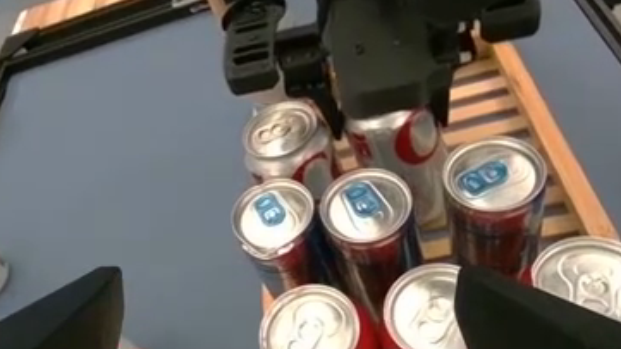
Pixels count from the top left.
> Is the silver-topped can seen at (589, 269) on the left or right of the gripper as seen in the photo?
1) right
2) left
1) right
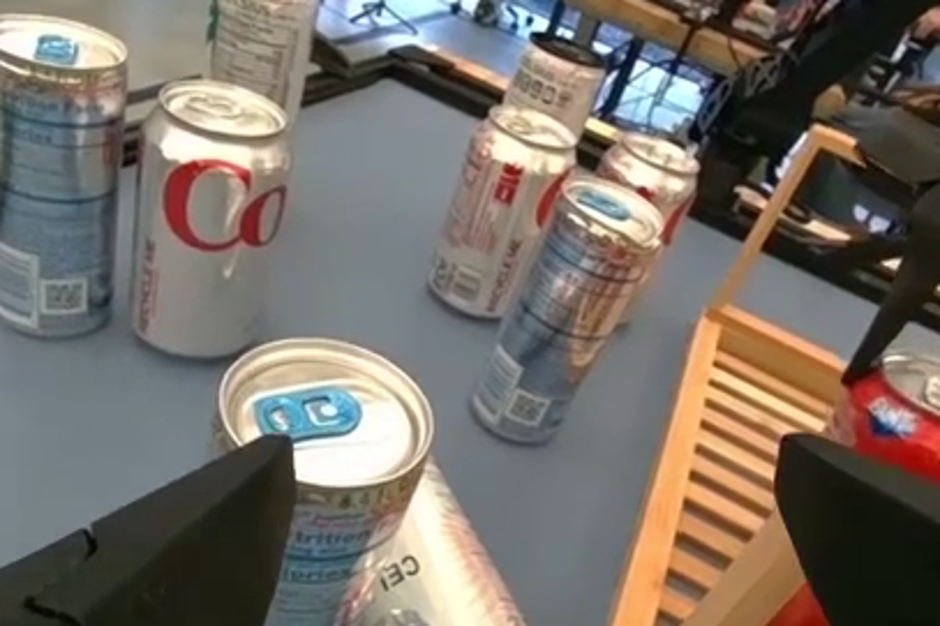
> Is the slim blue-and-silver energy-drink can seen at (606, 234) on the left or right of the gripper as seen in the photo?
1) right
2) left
1) right
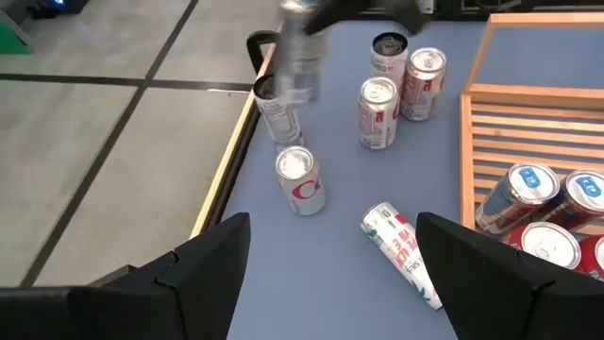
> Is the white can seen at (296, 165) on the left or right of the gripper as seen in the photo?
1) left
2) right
1) left
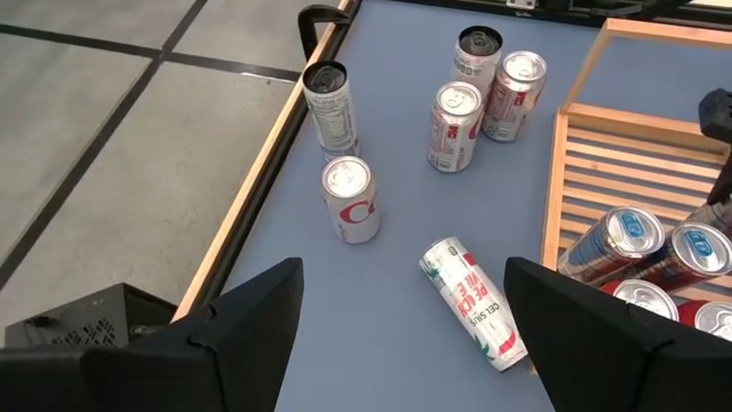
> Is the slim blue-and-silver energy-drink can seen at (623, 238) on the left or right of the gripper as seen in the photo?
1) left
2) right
2) right
